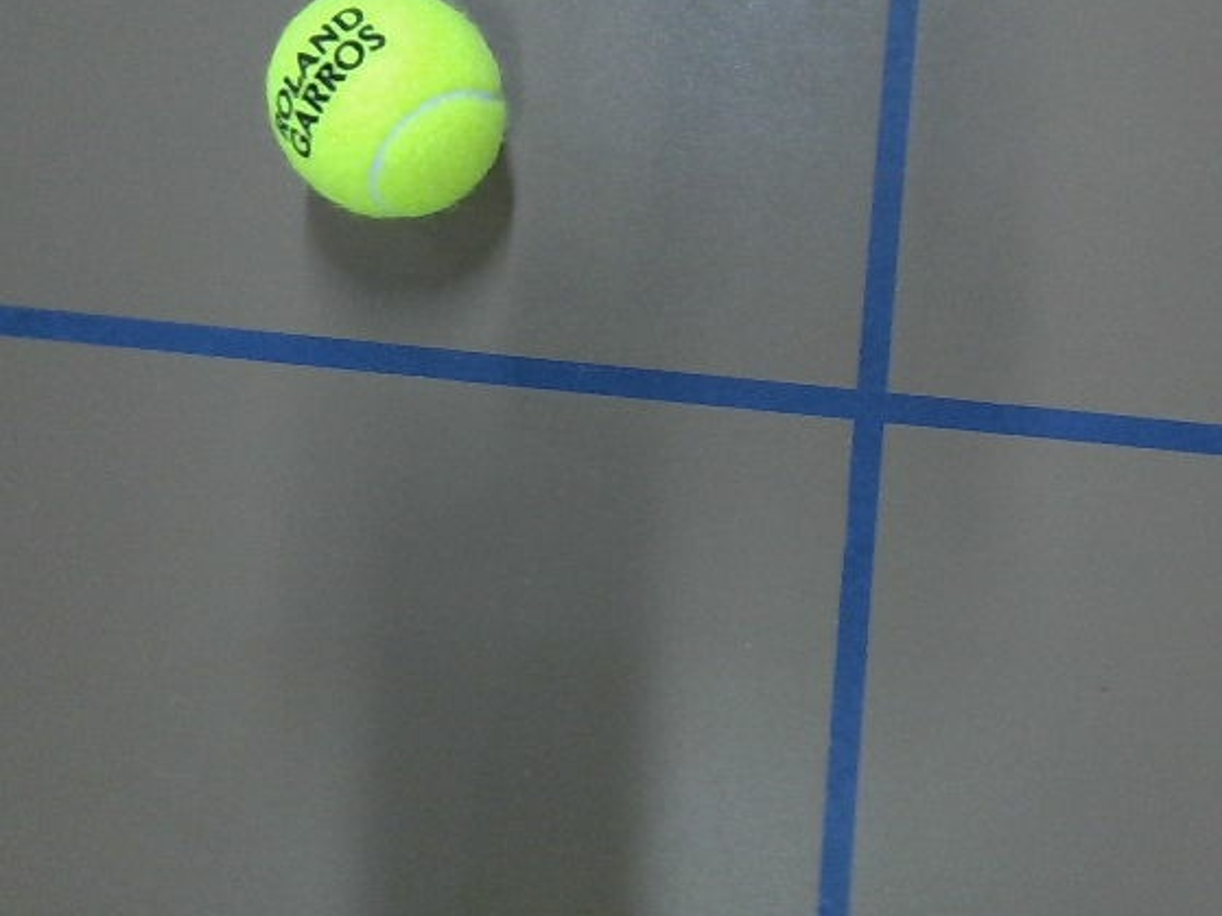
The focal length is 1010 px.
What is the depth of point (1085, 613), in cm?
32.4
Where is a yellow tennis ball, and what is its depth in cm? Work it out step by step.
Location: (385, 101)
Endpoints: (285, 150), (489, 48)
Apparent span = √((489 − 285)² + (150 − 48)²) = 228 px
Real span ≈ 6.5 cm
Depth = focal length × real span / apparent span = 1010 × 6.5 / 228 = 28.8 cm
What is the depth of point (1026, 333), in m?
0.332
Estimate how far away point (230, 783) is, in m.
0.326
